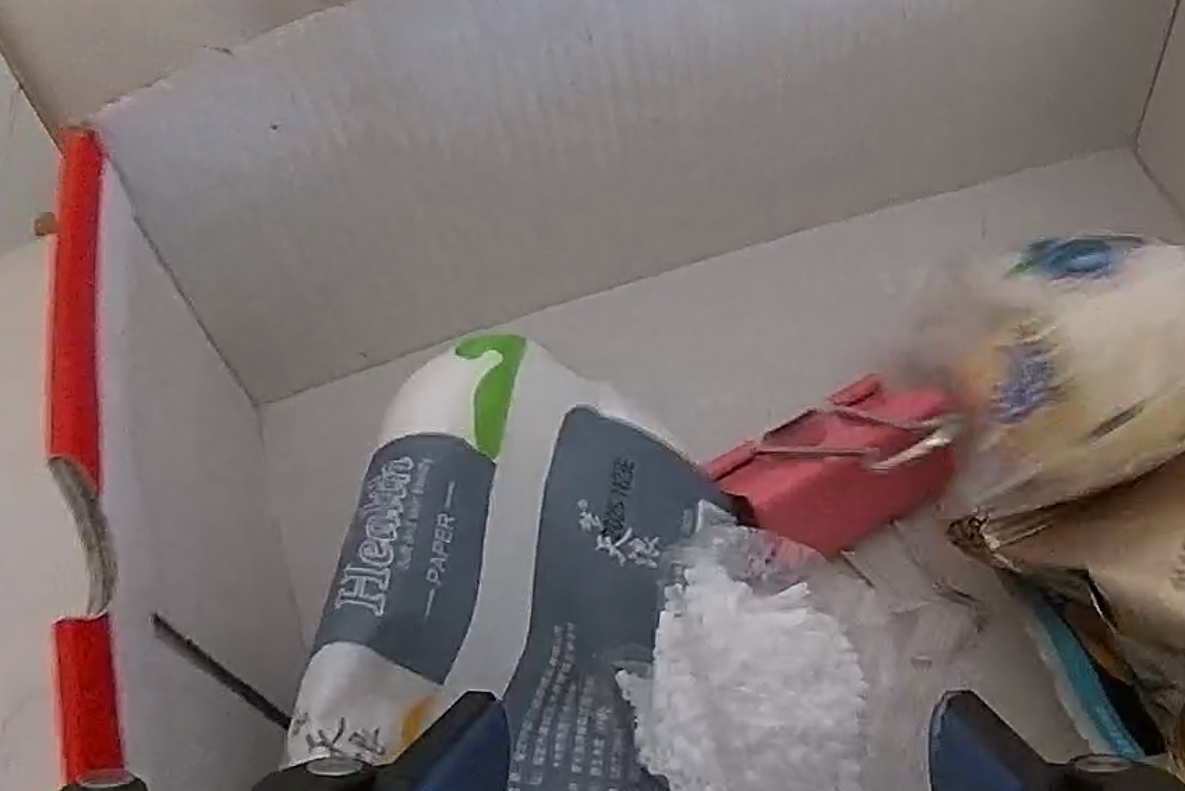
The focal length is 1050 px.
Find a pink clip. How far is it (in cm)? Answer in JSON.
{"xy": [867, 456], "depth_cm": 22.6}
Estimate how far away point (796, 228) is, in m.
0.288
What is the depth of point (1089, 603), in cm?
19.6
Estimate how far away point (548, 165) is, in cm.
23.7
